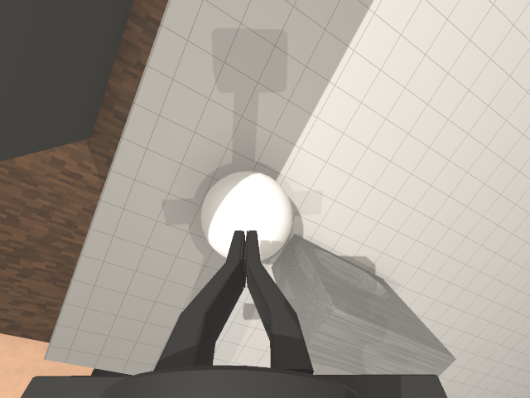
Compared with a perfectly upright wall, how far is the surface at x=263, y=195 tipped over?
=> 40 deg.
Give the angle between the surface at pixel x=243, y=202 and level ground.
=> 40 deg.
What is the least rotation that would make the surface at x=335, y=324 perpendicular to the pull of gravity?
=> 0 deg.
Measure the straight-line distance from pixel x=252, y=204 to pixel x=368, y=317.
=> 10.7cm.
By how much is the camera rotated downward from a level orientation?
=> 68 deg.
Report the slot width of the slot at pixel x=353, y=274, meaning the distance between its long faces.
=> 4.4cm.
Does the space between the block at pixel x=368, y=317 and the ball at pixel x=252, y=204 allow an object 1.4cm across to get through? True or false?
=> True.
